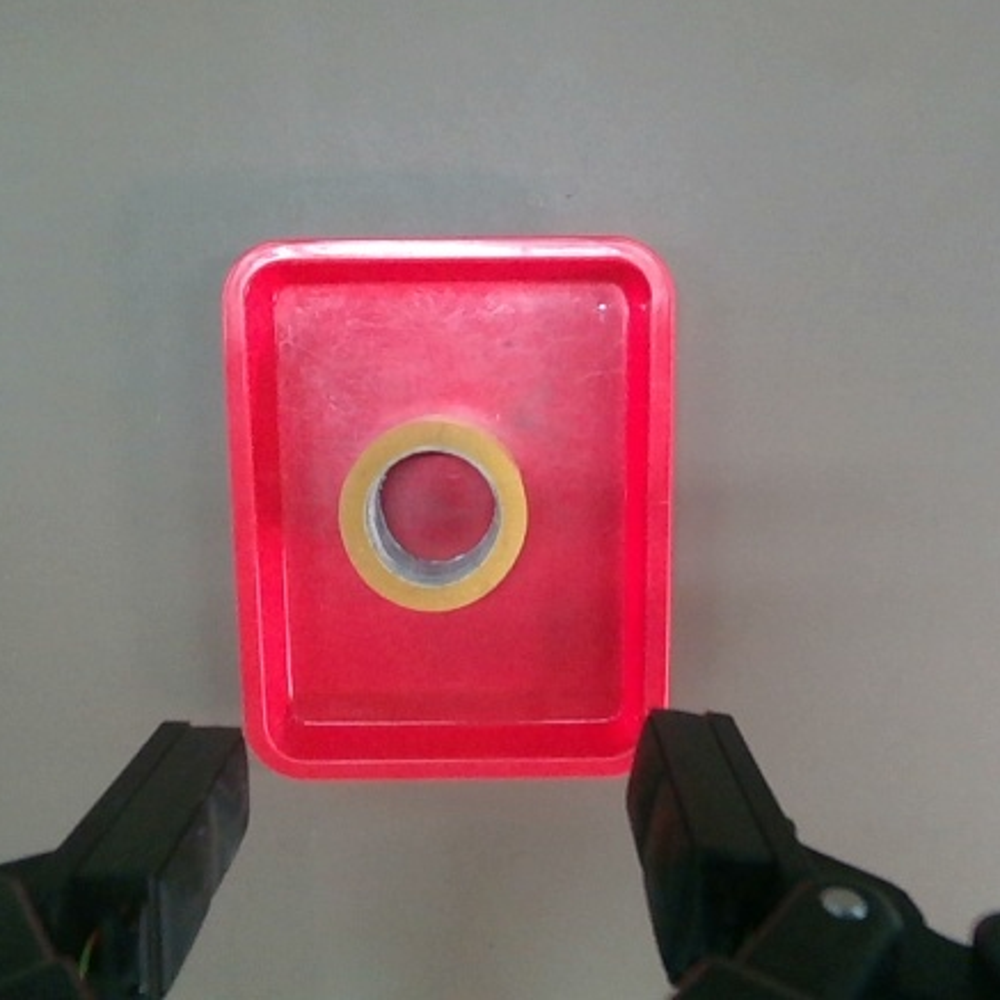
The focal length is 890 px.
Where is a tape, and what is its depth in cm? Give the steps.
Pixel: (413, 582)
Edge pixels: (433, 417), (433, 609)
Apparent size = 609 - 417 = 192 px
True size ≈ 11.2 cm
Depth = focal length * true size / apparent size = 890 * 11.2 / 192 = 51.9 cm
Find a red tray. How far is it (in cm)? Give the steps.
Pixel: (454, 415)
Edge pixels: (448, 241), (448, 776)
Apparent size = 776 - 241 = 535 px
True size ≈ 33.0 cm
Depth = focal length * true size / apparent size = 890 * 33.0 / 535 = 54.9 cm
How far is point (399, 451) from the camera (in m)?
0.512
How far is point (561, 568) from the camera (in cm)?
56.7
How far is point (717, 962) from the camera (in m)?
0.112
